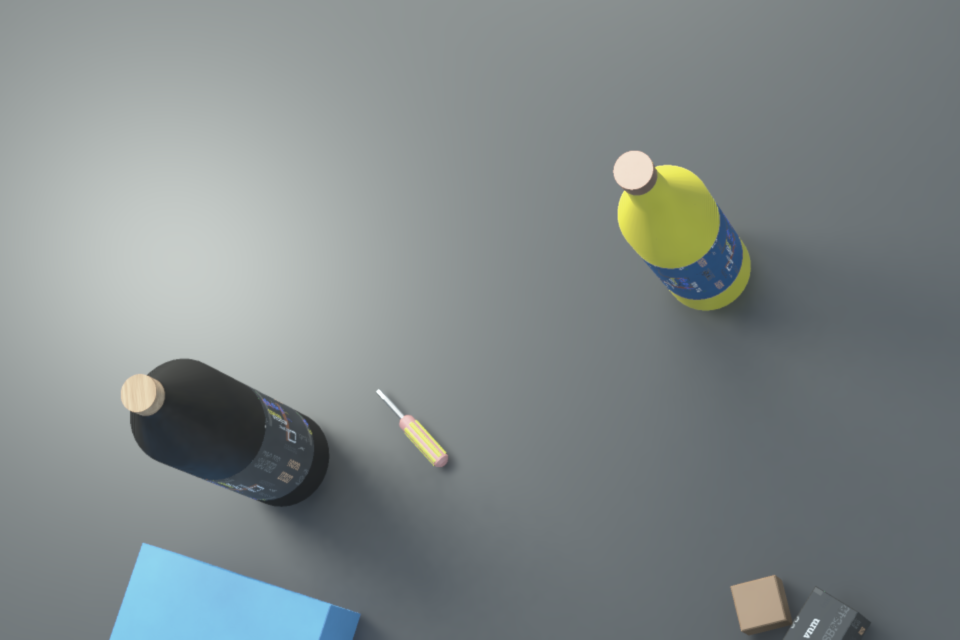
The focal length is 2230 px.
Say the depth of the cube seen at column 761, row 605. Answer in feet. 6
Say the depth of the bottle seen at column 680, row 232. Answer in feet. 6
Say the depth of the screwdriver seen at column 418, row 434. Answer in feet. 6
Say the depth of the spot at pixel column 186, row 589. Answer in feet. 6
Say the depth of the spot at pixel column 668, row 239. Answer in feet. 6
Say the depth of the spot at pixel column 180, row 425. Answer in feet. 6
